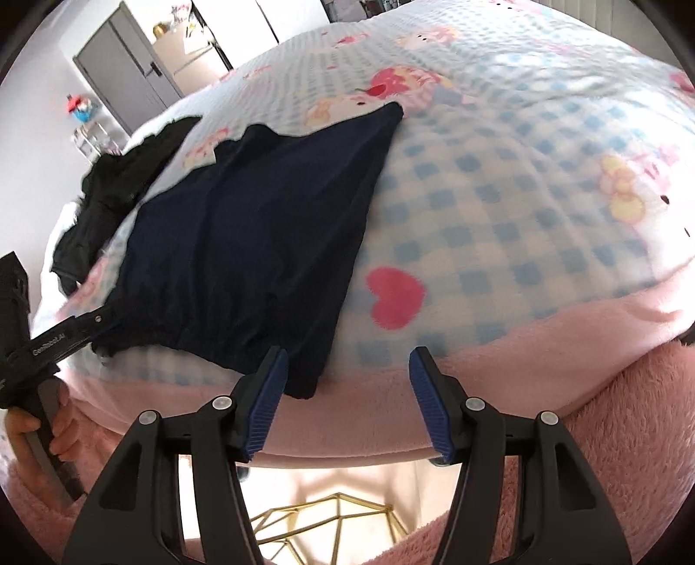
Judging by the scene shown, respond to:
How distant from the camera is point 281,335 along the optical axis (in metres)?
0.148

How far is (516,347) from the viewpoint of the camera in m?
0.103

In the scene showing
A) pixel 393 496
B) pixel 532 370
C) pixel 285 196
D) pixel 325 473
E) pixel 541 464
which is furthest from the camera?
pixel 325 473

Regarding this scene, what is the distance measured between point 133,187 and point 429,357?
58.7 cm

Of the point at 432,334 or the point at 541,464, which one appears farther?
the point at 432,334

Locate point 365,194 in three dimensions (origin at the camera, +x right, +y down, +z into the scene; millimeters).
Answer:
(12, -58, 168)

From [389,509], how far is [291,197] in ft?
2.005

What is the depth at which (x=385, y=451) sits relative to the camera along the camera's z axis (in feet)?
0.411

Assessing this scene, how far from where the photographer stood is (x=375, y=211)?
164mm

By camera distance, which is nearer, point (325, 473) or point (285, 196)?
point (285, 196)

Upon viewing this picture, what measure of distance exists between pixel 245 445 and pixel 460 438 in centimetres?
6.1

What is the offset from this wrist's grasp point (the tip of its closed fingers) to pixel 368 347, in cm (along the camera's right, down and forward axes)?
(1.0, -0.5, 0.1)

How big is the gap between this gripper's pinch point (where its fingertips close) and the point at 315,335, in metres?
0.022

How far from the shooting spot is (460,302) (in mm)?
120

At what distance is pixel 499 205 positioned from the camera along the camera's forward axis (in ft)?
0.429

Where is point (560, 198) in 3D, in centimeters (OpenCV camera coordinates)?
(13.0, -5.1, 11.6)

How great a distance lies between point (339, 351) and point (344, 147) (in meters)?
0.167

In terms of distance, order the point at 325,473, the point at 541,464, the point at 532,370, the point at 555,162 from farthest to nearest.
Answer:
the point at 325,473, the point at 555,162, the point at 532,370, the point at 541,464

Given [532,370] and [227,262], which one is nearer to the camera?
[532,370]

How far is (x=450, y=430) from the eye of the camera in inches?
2.53

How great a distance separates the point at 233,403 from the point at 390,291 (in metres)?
0.094

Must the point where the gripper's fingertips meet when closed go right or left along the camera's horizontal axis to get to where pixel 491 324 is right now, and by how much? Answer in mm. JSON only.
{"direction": "right", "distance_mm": 67}

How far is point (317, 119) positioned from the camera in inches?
11.27

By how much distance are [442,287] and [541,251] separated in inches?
2.31

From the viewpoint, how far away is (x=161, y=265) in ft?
0.719

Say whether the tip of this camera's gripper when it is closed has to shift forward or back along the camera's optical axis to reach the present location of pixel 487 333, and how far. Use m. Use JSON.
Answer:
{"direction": "back", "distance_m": 0.019}

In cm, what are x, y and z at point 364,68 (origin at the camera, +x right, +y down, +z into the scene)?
(3.2, -37.5, 35.6)
